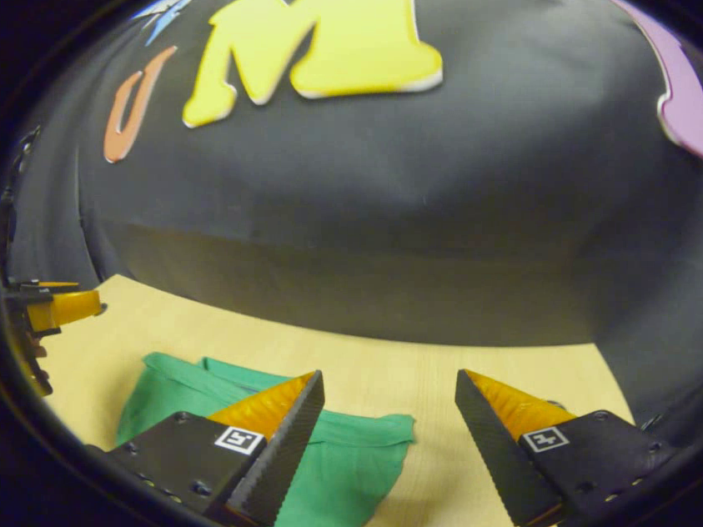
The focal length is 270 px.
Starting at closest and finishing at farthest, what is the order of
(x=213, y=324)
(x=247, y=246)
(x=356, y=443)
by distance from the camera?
(x=356, y=443) < (x=247, y=246) < (x=213, y=324)

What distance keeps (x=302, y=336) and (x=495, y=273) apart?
283mm

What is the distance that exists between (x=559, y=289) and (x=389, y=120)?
0.876 feet

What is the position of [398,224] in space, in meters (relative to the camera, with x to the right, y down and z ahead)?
(0.042, -0.040, 0.237)

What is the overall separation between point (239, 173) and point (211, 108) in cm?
12.0

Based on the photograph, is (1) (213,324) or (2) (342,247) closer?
(2) (342,247)

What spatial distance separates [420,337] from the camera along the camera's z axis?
339 mm

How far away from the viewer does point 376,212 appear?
23.7cm

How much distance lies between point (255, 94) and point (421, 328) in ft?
1.240

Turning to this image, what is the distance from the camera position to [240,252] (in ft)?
1.048

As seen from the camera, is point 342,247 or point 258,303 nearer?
point 342,247

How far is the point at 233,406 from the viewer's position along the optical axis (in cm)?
9.6

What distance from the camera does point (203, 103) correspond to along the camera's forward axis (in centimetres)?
24.6

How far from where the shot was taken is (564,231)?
0.623 feet

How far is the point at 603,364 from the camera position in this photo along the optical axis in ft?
0.783

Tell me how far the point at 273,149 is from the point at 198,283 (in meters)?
0.294

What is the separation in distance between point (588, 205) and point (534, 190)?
0.062 meters

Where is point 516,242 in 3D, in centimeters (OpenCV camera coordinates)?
(15.2, -2.3, 21.3)

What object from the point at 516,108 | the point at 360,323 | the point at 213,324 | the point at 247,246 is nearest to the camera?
the point at 516,108

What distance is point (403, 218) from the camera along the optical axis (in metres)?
0.233

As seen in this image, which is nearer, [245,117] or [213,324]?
[245,117]

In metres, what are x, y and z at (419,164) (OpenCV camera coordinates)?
(0.055, -0.094, 0.203)

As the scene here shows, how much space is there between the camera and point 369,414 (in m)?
0.254
